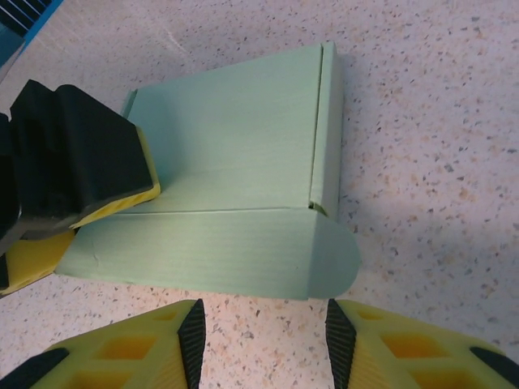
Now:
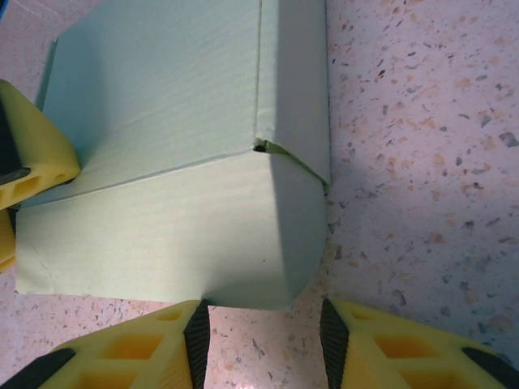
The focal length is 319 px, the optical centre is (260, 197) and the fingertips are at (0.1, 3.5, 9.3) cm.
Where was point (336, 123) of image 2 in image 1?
[351, 155]
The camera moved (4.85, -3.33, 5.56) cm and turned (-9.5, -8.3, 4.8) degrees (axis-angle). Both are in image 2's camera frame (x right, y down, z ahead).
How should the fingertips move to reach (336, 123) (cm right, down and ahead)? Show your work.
Match in image 1: (351, 155)
Lens distortion: small
Corrected for the turn = (351, 155) rotated by (9.5, 8.3, -4.8) degrees = (402, 85)
Parallax in x = 402 − 336 = 66 px
Pixels from centre = 402 − 260 = 142 px
Depth = (focal length × move right − pixels from centre × move ahead) ÷ parallax = (319 × 4.85 − 142 × 5.56) ÷ 66 = (1547.15 − 789.52) ÷ 66 = 757.63 ÷ 66 = 11.5 cm
Right of the camera = (x − centre x) × depth ÷ focal length = (336 − 260) × 11.5 ÷ 319 = 2.7 cm
Down from the camera = (y − centre y) × depth ÷ focal length = (123 − 197) × 11.5 ÷ 319 = -2.7 cm
From the fingertips = (right, down, depth) − fingertips = (2.7, -2.7, 11.5) − (0.1, 3.5, 9.3) = (2.6, -6.2, 2.2) cm
Between the fingers? no
